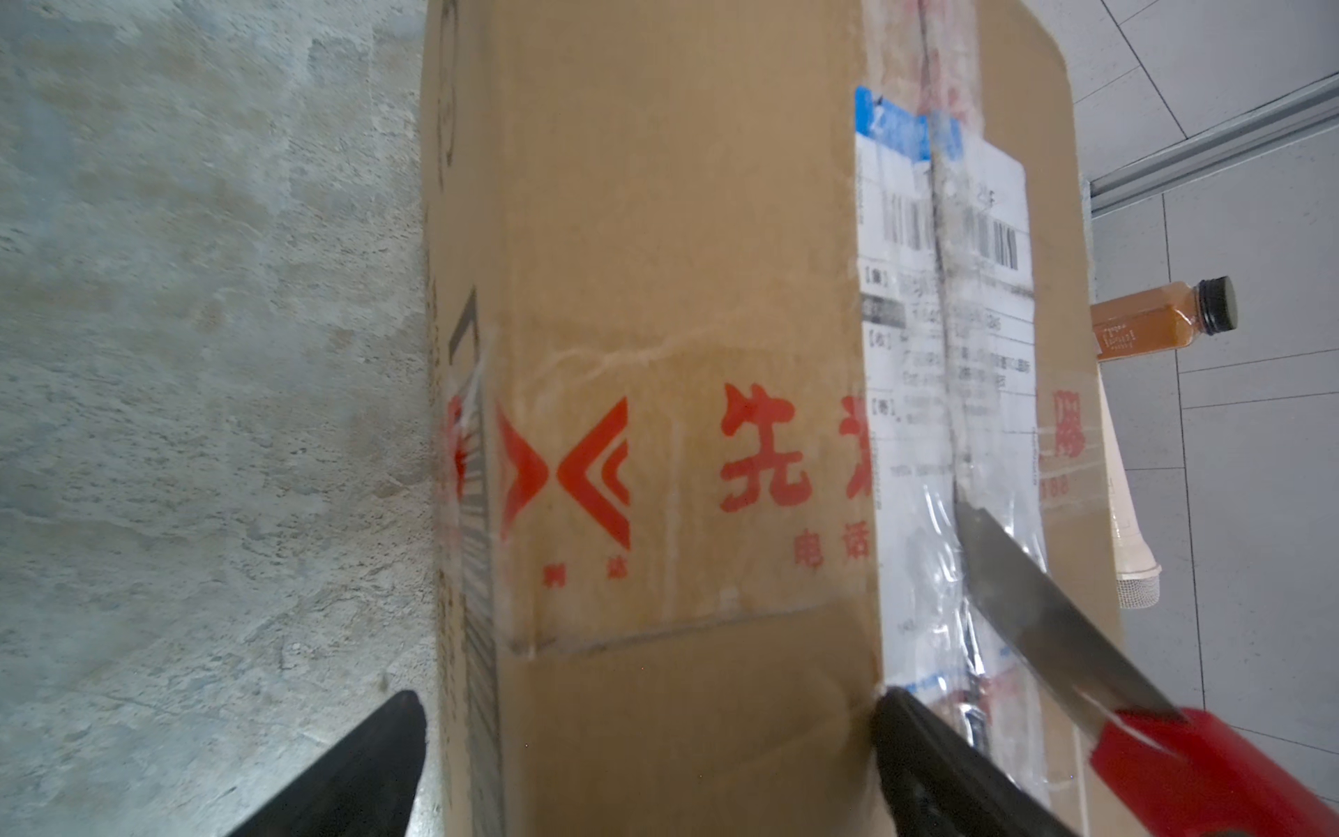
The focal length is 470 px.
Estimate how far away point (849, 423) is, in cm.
9.4
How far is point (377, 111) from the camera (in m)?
0.17
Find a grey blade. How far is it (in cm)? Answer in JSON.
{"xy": [1095, 681], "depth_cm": 9.6}
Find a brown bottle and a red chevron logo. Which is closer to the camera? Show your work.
Brown bottle: pixel (1151, 321), depth: about 40.4 cm
Red chevron logo: pixel (593, 446), depth: about 6.6 cm
Comparison: 6.6 < 40.4
Answer: red chevron logo
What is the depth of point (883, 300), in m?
0.10
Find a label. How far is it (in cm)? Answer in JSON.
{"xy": [904, 300], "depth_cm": 10.5}
